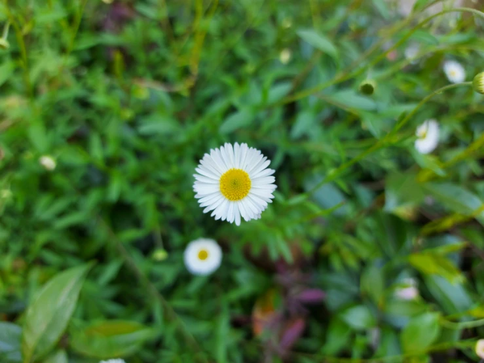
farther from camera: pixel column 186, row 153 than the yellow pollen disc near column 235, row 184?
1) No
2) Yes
2

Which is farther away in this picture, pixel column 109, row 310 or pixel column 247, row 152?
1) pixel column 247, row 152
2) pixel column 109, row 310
2

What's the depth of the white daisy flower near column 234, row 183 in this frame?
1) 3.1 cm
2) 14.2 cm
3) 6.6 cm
2

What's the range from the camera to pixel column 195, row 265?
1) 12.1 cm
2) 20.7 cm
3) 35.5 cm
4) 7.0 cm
2

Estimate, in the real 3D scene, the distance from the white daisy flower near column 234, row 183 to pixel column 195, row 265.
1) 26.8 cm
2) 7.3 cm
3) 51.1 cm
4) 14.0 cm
2

